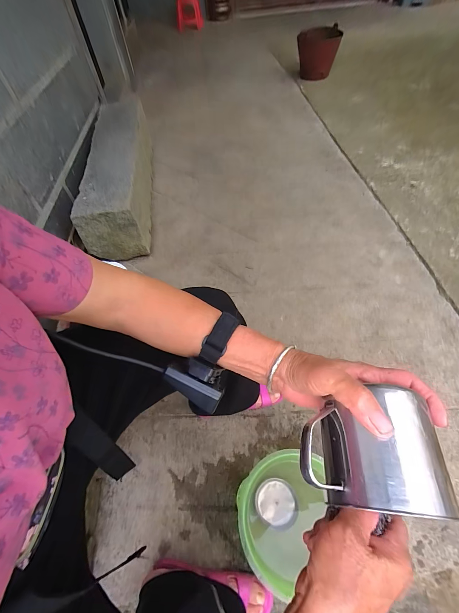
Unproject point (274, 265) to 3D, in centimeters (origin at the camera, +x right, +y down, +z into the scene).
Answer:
(17.3, -15.6, 102.4)

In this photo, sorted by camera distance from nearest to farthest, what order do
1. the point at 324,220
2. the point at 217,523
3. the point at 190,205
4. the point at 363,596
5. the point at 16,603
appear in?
the point at 363,596
the point at 16,603
the point at 217,523
the point at 324,220
the point at 190,205

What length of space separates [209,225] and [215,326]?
39.87 inches

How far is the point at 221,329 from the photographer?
0.29 m

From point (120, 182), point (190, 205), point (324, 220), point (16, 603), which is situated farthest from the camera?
point (190, 205)

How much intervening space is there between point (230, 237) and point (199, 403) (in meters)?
0.91

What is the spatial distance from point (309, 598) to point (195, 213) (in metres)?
1.31

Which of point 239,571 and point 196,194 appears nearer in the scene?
point 239,571

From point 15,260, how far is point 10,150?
92.7 cm

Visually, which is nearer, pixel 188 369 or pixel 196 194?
pixel 188 369

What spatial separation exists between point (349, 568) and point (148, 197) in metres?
1.49

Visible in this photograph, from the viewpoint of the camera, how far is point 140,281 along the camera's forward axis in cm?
31.0

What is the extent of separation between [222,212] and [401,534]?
118.5cm

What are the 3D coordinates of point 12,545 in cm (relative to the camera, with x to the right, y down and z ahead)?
(-15.7, 17.3, 19.3)

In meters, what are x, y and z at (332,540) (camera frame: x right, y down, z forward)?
(0.082, 0.184, 0.211)

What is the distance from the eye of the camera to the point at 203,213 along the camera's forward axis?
1.28m

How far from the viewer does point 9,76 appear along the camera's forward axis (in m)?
0.84

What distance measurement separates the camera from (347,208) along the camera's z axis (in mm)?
1218

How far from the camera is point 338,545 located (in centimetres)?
20.7

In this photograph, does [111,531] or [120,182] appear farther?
[120,182]

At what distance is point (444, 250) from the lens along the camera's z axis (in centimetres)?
103.8

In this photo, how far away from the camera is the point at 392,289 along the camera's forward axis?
0.92 m

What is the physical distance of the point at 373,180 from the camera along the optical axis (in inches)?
54.19
